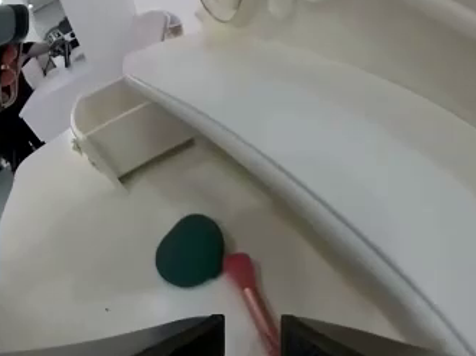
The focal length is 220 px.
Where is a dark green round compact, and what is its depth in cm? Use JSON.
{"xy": [189, 254], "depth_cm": 15.6}
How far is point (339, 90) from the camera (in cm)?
12.1
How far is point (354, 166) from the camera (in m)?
0.084
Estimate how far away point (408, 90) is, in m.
0.115
